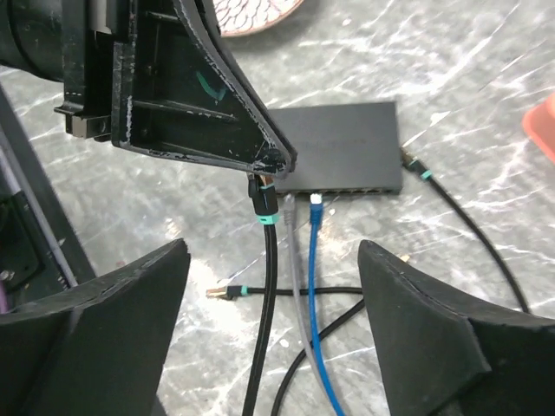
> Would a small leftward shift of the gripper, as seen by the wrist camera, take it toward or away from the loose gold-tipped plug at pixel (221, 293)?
toward
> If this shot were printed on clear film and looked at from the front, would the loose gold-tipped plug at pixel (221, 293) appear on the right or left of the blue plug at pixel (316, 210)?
left
